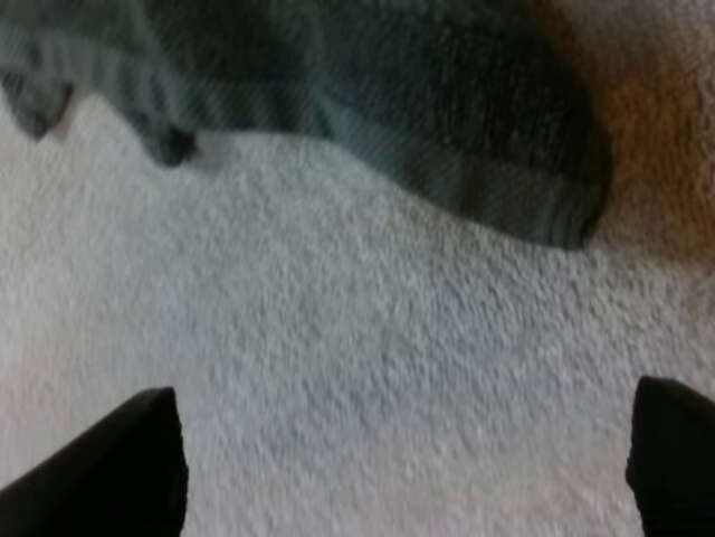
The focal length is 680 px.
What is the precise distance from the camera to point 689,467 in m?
0.088

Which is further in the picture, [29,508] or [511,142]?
[511,142]

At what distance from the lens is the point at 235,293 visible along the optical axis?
0.240 metres

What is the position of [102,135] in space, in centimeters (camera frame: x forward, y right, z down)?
(26.6, -10.2, -5.5)

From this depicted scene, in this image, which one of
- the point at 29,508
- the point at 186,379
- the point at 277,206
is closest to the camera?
the point at 29,508

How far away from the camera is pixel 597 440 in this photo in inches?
6.96

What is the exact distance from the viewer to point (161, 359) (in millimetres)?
269

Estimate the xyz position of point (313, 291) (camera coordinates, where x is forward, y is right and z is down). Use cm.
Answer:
(22.1, -1.7, 0.4)

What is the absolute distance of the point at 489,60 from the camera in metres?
0.157

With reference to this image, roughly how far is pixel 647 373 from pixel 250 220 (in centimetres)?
13.2

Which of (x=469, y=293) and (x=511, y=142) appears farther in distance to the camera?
(x=469, y=293)

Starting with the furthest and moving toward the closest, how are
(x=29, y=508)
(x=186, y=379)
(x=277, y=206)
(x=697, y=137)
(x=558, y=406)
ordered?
1. (x=186, y=379)
2. (x=277, y=206)
3. (x=558, y=406)
4. (x=697, y=137)
5. (x=29, y=508)

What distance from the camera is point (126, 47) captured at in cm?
22.4

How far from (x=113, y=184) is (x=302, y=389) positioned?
113 millimetres

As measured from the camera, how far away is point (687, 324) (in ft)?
0.526

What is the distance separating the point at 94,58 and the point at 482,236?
14.9 cm

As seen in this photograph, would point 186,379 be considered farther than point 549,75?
Yes

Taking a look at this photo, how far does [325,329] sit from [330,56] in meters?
0.085

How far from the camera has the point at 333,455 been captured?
8.95 inches

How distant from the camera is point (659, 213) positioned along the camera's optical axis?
160 mm

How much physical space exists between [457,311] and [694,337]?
6.1 centimetres

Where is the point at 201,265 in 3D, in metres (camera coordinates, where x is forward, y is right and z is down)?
(0.247, -0.059, -0.005)

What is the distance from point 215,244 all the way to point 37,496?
0.173 meters
